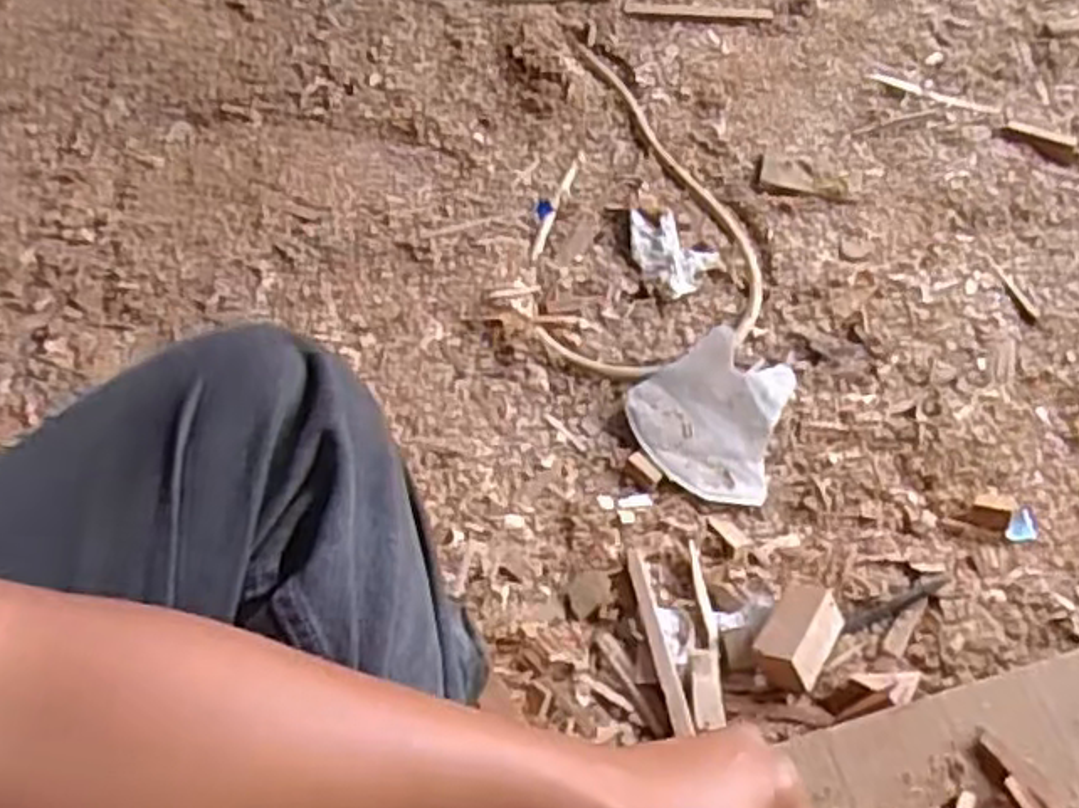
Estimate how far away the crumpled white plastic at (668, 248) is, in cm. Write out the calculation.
Opposite edges: (628, 211), (704, 280)
Real size ≈ 8.4 cm
Size in the image = √((704 - 628)² + (280 - 211)²) = 103 px
Focal length ≈ 1030 px
Depth = focal length × real size / size in the image = 1030 × 8.4 / 103 = 84.0 cm
